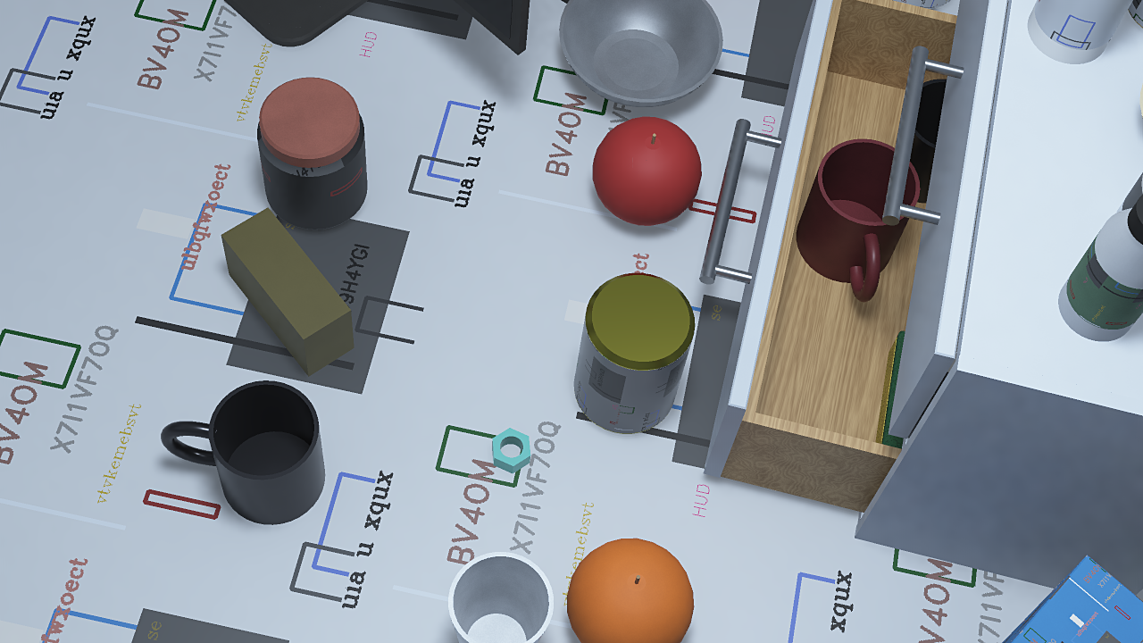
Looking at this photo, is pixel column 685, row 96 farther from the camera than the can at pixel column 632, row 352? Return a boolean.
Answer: true
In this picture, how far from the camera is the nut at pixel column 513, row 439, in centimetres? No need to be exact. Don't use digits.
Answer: one hundred twenty centimetres
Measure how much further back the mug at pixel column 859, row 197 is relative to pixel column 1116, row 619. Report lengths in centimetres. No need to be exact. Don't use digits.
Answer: thirty-five centimetres
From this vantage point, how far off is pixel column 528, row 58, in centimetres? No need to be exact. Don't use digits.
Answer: one hundred thirty-seven centimetres
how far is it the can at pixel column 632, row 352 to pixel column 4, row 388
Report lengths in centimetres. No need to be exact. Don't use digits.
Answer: forty-five centimetres
